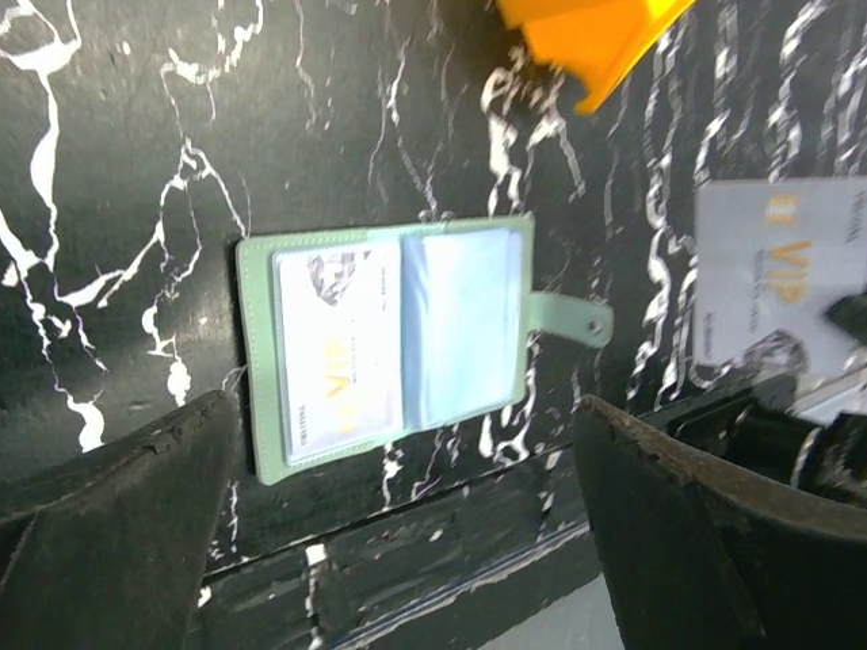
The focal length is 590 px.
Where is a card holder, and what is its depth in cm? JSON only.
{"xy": [390, 312], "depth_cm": 26.6}
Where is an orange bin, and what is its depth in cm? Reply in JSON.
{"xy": [591, 37], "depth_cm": 24.7}
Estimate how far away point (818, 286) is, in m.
0.206
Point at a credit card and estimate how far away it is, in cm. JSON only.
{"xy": [339, 283], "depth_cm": 24.7}
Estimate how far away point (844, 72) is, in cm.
47.8
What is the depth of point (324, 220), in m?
0.245
